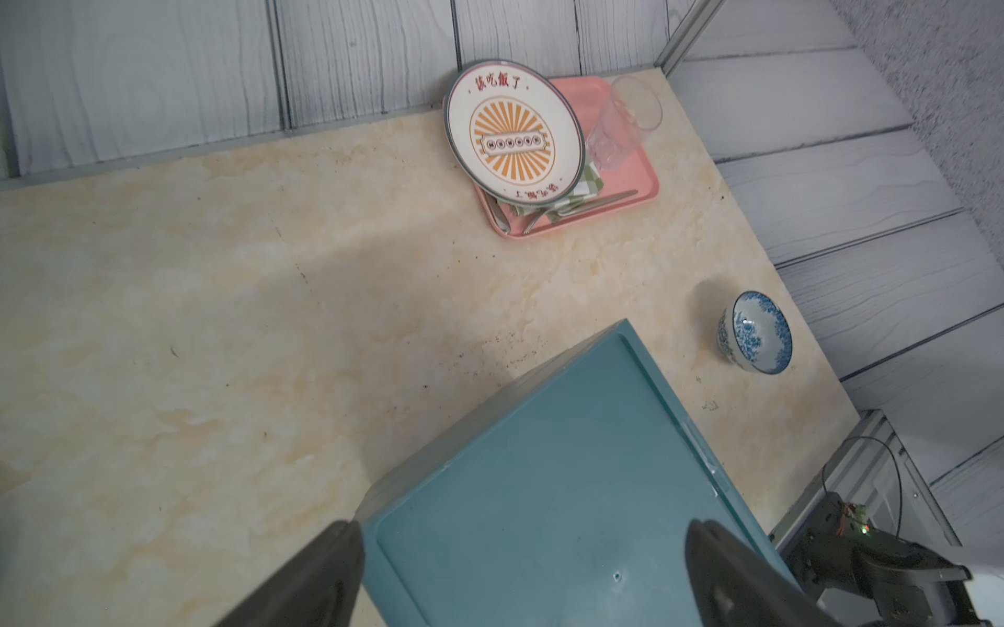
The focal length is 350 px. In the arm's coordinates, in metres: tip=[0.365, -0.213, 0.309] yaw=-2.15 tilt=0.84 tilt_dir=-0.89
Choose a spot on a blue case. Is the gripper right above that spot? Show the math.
Blue case: pixel (527, 523)
Spot straight below the gripper: (459, 497)
Gap right in the picture ≈ 0.034 m
Gap up in the picture ≈ -0.012 m
Picture right, in the arm's axes = (cos(yaw), sin(yaw)) = (cos(-2.15), sin(-2.15)) = (-0.547, -0.837)
Picture up, in the arm's axes = (-sin(yaw), cos(yaw)) = (0.837, -0.547)
Move = gap right × picture right + gap up × picture up = 0.034 × (-0.547, -0.837) + (-0.012) × (0.837, -0.547) = (-0.029, -0.022) m
Goal = tip + move = (0.365, -0.213) + (-0.029, -0.022) = (0.336, -0.235) m
Length of the move = √((-0.029)² + (-0.022)²) = 0.036 m
Lined up (within 0.02 m)? 0.036 ≥ 0.02, so no
